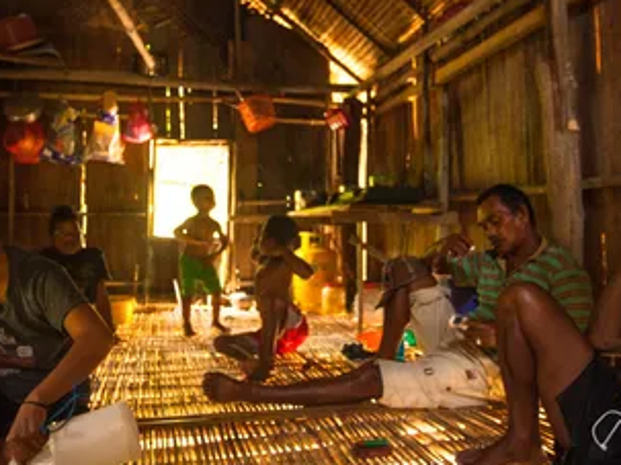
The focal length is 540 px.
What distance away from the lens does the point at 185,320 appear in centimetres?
631

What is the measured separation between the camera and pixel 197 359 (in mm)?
4936

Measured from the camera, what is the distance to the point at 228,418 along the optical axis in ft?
10.3

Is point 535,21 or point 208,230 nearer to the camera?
point 535,21

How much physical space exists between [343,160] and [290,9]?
258 centimetres

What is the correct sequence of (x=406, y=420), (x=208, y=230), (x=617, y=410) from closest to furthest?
1. (x=617, y=410)
2. (x=406, y=420)
3. (x=208, y=230)

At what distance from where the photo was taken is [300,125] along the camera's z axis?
9743 mm

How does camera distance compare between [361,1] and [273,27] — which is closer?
[361,1]

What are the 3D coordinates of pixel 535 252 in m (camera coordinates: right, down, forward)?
(1.27, 0.11, 3.25)

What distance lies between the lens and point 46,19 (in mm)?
8727

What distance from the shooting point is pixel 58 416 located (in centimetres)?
252

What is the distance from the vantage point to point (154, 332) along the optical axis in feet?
21.1

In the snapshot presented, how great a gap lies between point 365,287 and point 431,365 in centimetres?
323

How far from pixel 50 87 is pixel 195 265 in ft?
15.0

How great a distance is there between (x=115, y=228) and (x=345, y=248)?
391 centimetres

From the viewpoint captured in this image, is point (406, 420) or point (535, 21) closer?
point (406, 420)

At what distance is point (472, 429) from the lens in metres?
3.14

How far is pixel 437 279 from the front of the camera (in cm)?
411

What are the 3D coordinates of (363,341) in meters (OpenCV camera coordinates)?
(0.50, 1.07, 5.45)

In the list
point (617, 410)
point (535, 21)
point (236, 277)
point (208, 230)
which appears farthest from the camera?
point (236, 277)

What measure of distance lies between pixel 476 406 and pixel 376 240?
16.4 feet

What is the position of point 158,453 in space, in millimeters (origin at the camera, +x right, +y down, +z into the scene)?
(-785, 1131, 2735)

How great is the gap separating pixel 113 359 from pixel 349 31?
223 inches
